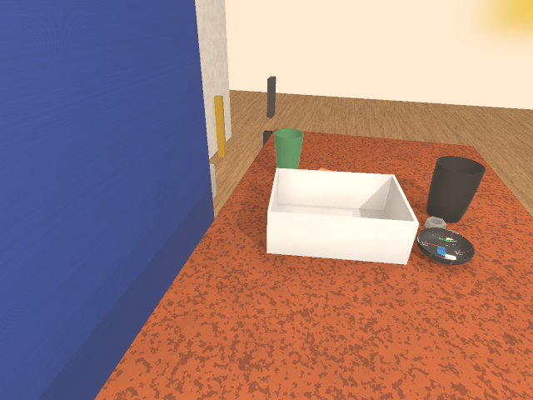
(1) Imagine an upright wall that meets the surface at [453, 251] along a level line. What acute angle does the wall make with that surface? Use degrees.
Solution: 90°.
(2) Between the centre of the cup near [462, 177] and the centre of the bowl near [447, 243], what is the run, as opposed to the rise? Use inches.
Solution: 5.6in.
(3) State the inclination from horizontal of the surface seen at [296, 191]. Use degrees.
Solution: 90°.
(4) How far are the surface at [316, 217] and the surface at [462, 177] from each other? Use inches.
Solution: 11.8in.
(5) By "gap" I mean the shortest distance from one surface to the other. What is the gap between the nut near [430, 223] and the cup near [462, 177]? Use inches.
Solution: 0.6in.
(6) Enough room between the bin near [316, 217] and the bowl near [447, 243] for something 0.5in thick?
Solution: Yes.
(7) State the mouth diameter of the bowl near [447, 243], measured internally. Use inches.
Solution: 3.5in.
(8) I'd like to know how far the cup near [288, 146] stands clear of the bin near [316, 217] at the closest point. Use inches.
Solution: 4.1in.
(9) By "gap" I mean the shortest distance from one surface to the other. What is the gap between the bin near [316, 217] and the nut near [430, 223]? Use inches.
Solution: 2.6in.
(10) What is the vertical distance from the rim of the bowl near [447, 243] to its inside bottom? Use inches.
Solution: 0.7in.
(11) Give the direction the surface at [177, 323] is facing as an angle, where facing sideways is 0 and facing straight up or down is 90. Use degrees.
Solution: 90°.
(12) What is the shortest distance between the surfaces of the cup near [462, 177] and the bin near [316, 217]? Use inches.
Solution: 3.0in.
